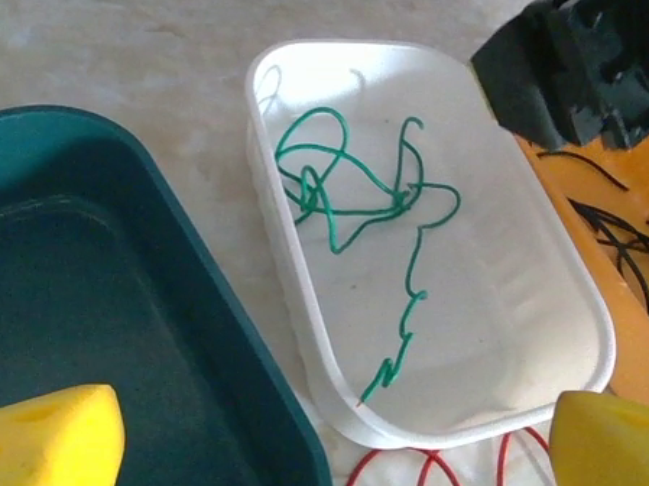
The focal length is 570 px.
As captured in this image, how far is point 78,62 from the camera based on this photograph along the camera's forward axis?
370 mm

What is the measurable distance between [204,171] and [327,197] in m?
0.079

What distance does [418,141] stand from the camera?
412 millimetres

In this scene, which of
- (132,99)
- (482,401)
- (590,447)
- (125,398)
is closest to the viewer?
(590,447)

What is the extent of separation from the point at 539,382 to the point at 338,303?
0.407 feet

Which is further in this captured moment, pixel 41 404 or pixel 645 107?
pixel 645 107

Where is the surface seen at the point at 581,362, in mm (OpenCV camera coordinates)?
(135, 63, 300)

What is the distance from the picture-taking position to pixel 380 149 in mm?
401

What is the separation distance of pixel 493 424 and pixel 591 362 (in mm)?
77

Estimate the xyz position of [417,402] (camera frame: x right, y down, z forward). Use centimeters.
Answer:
(5.1, 8.7, 31.5)

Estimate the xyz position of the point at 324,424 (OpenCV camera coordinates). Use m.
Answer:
(0.000, 0.092, 0.296)

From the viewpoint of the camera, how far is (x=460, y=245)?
377 millimetres

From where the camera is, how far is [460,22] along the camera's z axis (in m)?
0.516

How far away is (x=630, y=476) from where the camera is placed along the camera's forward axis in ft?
0.237

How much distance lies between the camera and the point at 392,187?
1.270 feet

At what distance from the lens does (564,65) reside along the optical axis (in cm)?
20.8

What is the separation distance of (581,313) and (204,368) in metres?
0.202

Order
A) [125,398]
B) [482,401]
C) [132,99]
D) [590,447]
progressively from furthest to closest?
[132,99] → [482,401] → [125,398] → [590,447]

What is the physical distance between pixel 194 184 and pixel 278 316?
0.321 feet

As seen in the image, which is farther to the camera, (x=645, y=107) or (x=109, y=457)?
(x=645, y=107)

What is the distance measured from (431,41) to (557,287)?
26.4cm

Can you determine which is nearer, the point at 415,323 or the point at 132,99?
the point at 415,323

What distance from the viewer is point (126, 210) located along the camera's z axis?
30.4 cm
